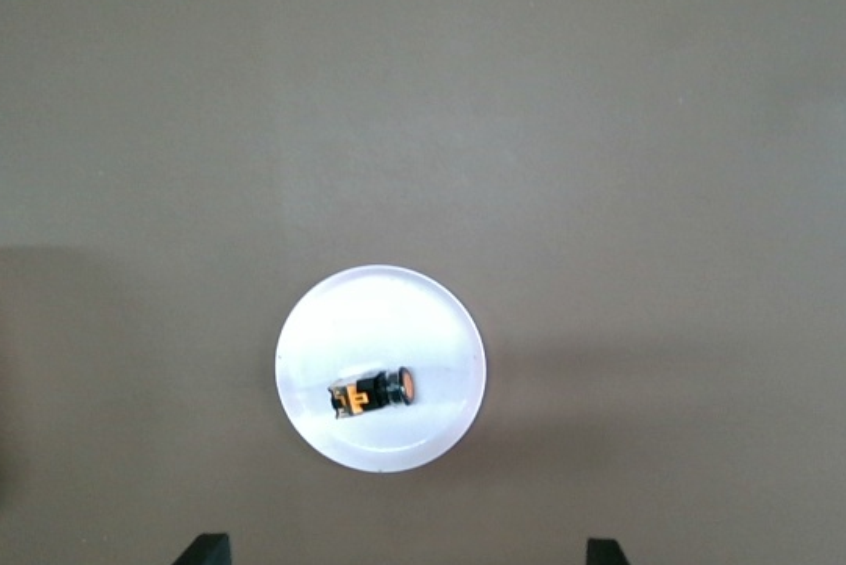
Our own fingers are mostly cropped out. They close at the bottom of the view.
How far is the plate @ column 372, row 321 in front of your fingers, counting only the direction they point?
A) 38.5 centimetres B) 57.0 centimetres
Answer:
A)
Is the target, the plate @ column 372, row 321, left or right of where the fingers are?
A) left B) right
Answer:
A)
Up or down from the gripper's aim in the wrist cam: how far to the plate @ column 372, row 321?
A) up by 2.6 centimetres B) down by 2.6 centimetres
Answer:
A)
